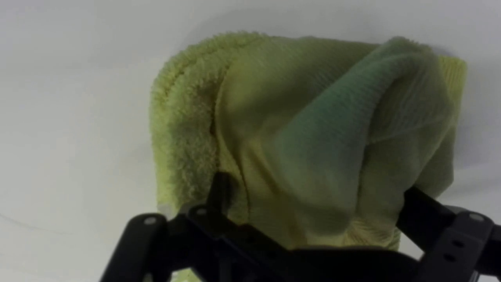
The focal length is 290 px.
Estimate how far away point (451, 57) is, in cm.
14.4
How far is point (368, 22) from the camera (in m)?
0.151
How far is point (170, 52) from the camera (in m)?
0.167
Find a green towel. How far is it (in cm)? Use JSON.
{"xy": [324, 164], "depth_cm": 12.7}
